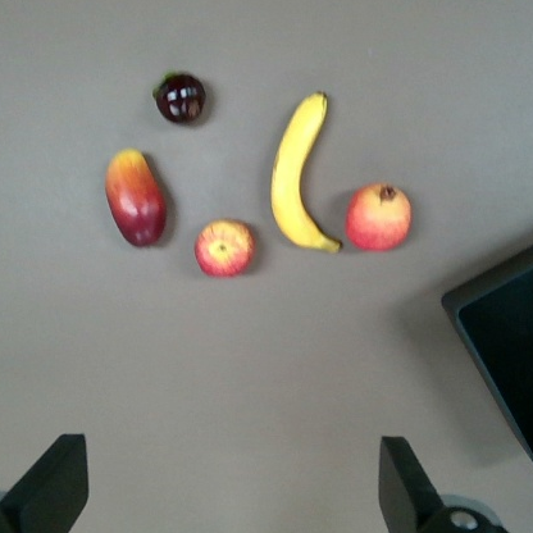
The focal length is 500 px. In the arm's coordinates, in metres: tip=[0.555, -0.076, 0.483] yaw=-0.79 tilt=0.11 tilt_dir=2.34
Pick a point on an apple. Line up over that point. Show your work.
Apple: pixel (378, 217)
Going straight down, the gripper lands at: (296, 289)
Gap right in the picture ~ 0.096 m
Gap up in the picture ~ 0.090 m
Picture right, in the arm's axes = (cos(yaw), sin(yaw)) = (cos(-0.79), sin(-0.79)) = (0.704, -0.710)
Picture up, in the arm's axes = (-sin(yaw), cos(yaw)) = (0.710, 0.704)
Move = gap right * picture right + gap up * picture up = 0.096 * (0.704, -0.710) + 0.090 * (0.710, 0.704) = (0.131, -0.005) m
New position = tip + move = (0.555, -0.076) + (0.131, -0.005) = (0.686, -0.081) m
Distance to move = sqrt(0.131**2 + (-0.005)**2) = 0.131 m
Lined up already (within 0.02 m)? 0.131 >= 0.02, so no
